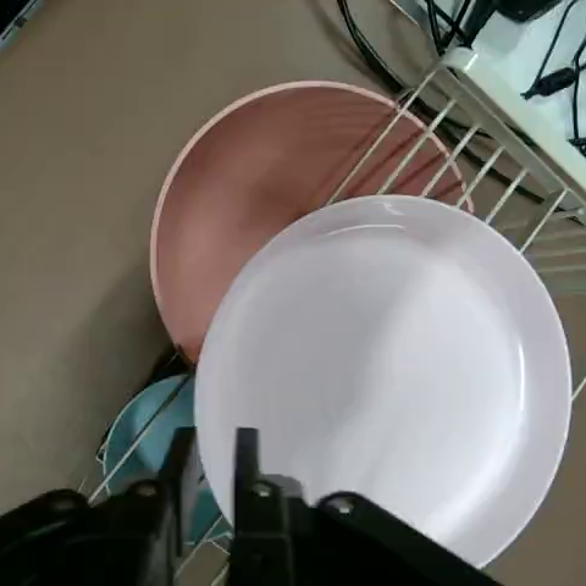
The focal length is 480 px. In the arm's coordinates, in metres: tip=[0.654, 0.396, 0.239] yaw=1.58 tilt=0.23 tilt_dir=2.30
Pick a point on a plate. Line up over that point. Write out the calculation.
Plate: pixel (390, 344)
Where the gripper would land: (218, 453)
Gap right in the image ≈ 0.065 m
Gap up in the image ≈ 0.034 m
Image right, in the arm's axes = (cos(yaw), sin(yaw)) = (cos(1.58), sin(1.58)) = (-0.009, 1.000)
Image up, in the arm's axes = (-sin(yaw), cos(yaw)) = (-1.000, -0.009)
Move = gap right × image right + gap up × image up = 0.065 × (-0.009, 1.000) + 0.034 × (-1.000, -0.009) = (-0.035, 0.065) m
New position = tip + move = (0.654, 0.396) + (-0.035, 0.065) = (0.619, 0.461) m
Distance to move = √((-0.035)² + 0.065²) = 0.074 m
Lined up to begin with (within 0.02 m)? 0.074 ≥ 0.02, so no
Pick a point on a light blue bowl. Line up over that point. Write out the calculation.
Light blue bowl: pixel (145, 460)
Where the gripper would land: (218, 453)
Gap right in the image ≈ -0.030 m
Gap up in the image ≈ -0.054 m
Image right, in the arm's axes = (cos(yaw), sin(yaw)) = (cos(1.58), sin(1.58)) = (-0.009, 1.000)
Image up, in the arm's axes = (-sin(yaw), cos(yaw)) = (-1.000, -0.009)
Move = gap right × image right + gap up × image up = -0.030 × (-0.009, 1.000) + (-0.054) × (-1.000, -0.009) = (0.054, -0.030) m
New position = tip + move = (0.654, 0.396) + (0.054, -0.030) = (0.708, 0.366) m
Distance to move = √(0.054² + (-0.030)²) = 0.062 m
Lined up to begin with (within 0.02 m)? 0.062 ≥ 0.02, so no
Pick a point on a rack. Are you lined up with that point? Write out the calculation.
Rack: pixel (560, 213)
Where the gripper would land: (218, 453)
Gap right in the image ≈ 0.204 m
Gap up in the image ≈ 0.102 m
Image right, in the arm's axes = (cos(yaw), sin(yaw)) = (cos(1.58), sin(1.58)) = (-0.009, 1.000)
Image up, in the arm's axes = (-sin(yaw), cos(yaw)) = (-1.000, -0.009)
Move = gap right × image right + gap up × image up = 0.204 × (-0.009, 1.000) + 0.102 × (-1.000, -0.009) = (-0.104, 0.203) m
New position = tip + move = (0.654, 0.396) + (-0.104, 0.203) = (0.550, 0.599) m
Distance to move = √((-0.104)² + 0.203²) = 0.228 m
Lined up (within 0.02 m)? 0.228 ≥ 0.02, so no
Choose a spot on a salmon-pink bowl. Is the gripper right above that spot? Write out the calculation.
Salmon-pink bowl: pixel (272, 155)
Where the gripper would land: (218, 453)
Gap right in the image ≈ 0.055 m
Gap up in the image ≈ 0.156 m
Image right, in the arm's axes = (cos(yaw), sin(yaw)) = (cos(1.58), sin(1.58)) = (-0.009, 1.000)
Image up, in the arm's axes = (-sin(yaw), cos(yaw)) = (-1.000, -0.009)
Move = gap right × image right + gap up × image up = 0.055 × (-0.009, 1.000) + 0.156 × (-1.000, -0.009) = (-0.156, 0.054) m
New position = tip + move = (0.654, 0.396) + (-0.156, 0.054) = (0.498, 0.450) m
Distance to move = √((-0.156)² + 0.054²) = 0.165 m
Lined up (within 0.02 m)? 0.165 ≥ 0.02, so no
